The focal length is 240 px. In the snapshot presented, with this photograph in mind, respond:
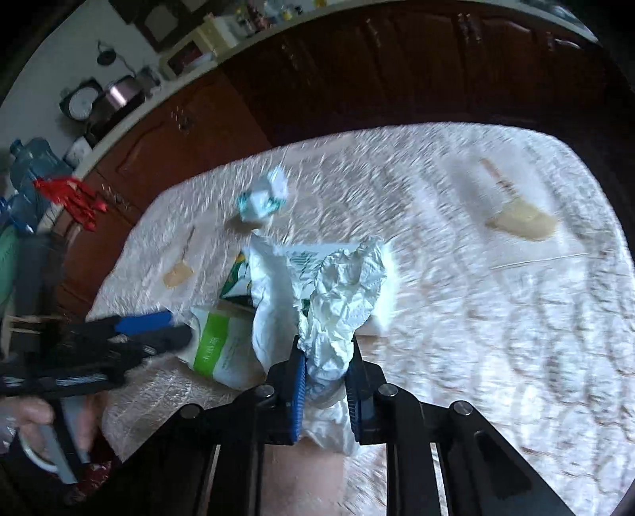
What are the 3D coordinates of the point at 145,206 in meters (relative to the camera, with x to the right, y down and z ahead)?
(-0.624, -0.272, 0.688)

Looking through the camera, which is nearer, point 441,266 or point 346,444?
point 346,444

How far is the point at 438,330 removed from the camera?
0.431 feet

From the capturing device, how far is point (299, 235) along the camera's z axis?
21.8 centimetres

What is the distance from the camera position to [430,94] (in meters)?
0.800

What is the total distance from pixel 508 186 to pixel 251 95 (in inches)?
52.69

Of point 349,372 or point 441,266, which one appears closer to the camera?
point 349,372

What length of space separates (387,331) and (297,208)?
0.513 ft

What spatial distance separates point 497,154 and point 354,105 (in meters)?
1.094

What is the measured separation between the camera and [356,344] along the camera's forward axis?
105mm

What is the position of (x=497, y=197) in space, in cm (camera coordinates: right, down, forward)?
(14.7, -7.1, 15.4)

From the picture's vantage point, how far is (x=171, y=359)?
8.08 inches

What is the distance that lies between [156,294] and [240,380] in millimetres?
220

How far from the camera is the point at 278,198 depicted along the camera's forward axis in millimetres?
238

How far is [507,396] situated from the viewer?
9.4cm

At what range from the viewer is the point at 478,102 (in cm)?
73.2

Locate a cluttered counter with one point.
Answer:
[118, 95]

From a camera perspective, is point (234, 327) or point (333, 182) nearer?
point (234, 327)
